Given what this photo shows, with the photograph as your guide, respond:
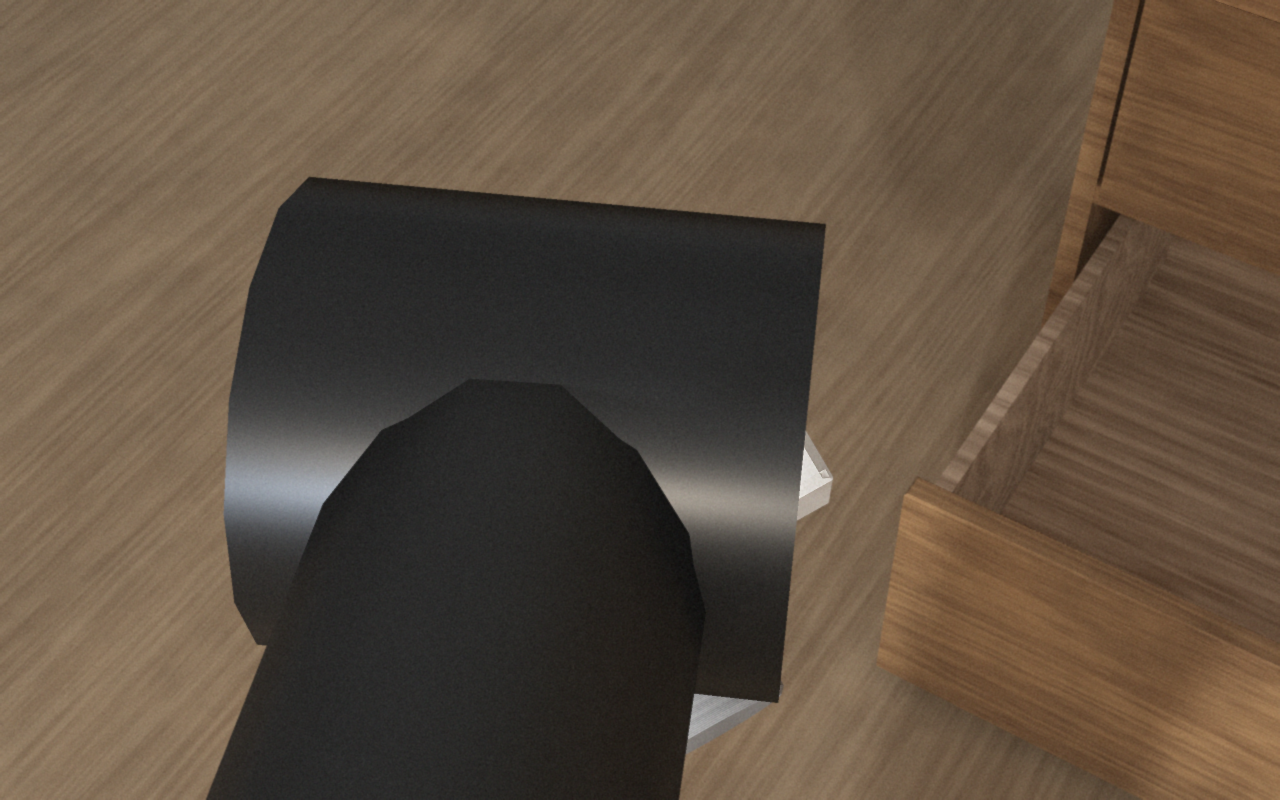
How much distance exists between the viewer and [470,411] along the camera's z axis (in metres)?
0.34

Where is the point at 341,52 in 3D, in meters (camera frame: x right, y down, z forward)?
(-0.184, -0.214, 1.205)

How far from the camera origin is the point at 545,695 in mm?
289

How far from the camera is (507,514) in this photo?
0.32 m

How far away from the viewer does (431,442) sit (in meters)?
0.33

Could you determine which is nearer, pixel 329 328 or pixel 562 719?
pixel 562 719

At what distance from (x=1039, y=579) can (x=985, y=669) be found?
7.5cm

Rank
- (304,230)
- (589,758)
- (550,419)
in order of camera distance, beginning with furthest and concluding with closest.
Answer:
(304,230) → (550,419) → (589,758)

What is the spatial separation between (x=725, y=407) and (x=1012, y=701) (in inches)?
21.47

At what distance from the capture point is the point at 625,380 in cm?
34.3

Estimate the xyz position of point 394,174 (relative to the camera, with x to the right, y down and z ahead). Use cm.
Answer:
(-14.2, -13.0, 113.0)

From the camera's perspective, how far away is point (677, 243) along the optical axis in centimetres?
36.0

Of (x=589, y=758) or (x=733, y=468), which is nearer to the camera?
(x=589, y=758)

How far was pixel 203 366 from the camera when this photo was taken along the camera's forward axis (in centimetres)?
102.9

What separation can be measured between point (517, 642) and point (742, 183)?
0.85 meters

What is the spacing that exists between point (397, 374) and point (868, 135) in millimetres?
842

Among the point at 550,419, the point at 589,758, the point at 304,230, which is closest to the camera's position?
the point at 589,758

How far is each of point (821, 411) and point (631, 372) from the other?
673 millimetres

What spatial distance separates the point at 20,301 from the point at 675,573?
810 mm

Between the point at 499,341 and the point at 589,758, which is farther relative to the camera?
the point at 499,341

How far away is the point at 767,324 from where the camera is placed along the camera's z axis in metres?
0.35

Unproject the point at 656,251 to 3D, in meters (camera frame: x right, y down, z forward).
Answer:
(0.003, -0.027, 0.358)

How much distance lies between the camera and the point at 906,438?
997mm
